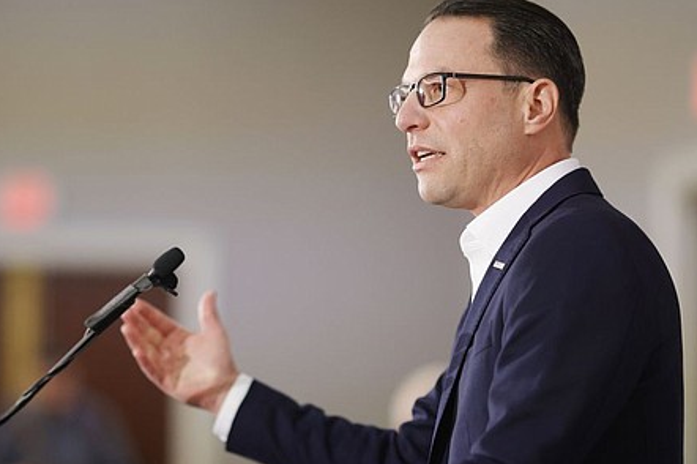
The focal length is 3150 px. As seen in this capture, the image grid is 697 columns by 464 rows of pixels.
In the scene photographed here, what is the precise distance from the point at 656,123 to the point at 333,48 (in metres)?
6.06

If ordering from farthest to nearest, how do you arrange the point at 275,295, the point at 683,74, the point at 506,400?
1. the point at 275,295
2. the point at 683,74
3. the point at 506,400

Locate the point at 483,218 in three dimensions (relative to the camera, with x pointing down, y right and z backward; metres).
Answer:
(-0.02, 0.16, -3.79)

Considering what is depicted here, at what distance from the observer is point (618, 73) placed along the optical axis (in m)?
13.0

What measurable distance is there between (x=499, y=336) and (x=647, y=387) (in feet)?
0.57

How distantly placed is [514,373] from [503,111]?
1.83ft

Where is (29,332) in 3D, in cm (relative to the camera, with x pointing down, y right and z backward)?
(58, -184, -1815)

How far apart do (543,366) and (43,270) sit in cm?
1489

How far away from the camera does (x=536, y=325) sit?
3337mm

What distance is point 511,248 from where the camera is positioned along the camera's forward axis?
11.9 feet

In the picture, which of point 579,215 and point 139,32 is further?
point 139,32

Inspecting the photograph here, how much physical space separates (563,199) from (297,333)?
14.2 meters

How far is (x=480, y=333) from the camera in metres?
3.58

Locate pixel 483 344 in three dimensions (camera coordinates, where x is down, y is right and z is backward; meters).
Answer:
(0.13, 0.15, -3.56)

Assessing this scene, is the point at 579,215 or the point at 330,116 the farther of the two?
the point at 330,116

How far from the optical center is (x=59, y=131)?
17.9 m

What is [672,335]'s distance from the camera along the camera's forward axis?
139 inches

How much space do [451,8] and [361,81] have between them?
1435 centimetres

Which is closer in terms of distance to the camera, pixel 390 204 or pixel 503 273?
pixel 503 273

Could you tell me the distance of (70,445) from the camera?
643 inches

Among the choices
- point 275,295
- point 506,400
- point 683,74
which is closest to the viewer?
point 506,400

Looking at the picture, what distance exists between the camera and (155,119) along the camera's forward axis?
59.2 ft

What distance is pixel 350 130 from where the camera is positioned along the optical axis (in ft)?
59.7
